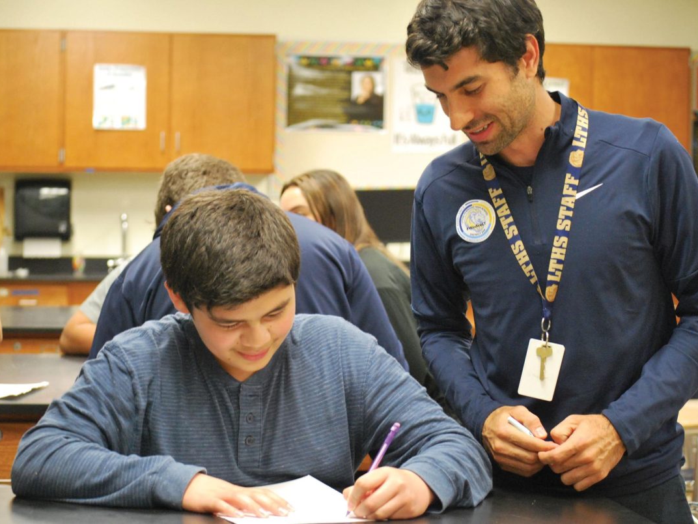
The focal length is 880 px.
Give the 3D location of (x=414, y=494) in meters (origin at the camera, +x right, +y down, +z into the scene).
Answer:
(0.09, 0.33, 1.24)

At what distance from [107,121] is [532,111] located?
5.25m

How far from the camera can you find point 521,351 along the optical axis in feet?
5.07

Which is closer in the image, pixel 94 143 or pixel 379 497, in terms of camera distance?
pixel 379 497

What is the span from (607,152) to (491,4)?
1.07 feet

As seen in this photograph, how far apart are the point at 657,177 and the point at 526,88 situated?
10.5 inches

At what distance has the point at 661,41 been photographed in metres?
6.98

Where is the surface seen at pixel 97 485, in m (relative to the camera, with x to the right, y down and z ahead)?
(-0.35, 0.32, 1.24)

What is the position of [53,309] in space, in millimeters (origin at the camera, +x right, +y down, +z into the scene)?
(-1411, 226, 4203)

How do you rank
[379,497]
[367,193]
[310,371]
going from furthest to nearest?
[367,193]
[310,371]
[379,497]

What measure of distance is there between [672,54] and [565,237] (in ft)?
19.1

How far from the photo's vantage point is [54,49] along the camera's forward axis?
20.6 feet

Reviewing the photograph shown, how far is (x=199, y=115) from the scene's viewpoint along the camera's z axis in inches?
248

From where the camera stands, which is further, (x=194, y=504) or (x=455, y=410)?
(x=455, y=410)

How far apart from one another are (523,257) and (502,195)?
126 millimetres

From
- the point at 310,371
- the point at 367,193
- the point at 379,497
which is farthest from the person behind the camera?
the point at 367,193

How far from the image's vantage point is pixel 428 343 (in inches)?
67.2

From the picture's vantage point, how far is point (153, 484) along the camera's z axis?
48.7 inches

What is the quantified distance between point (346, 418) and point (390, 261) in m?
1.61

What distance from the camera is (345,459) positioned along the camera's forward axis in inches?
57.4

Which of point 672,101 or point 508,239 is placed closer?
point 508,239

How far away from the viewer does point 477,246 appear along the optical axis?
5.17 feet

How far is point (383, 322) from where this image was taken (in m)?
2.31
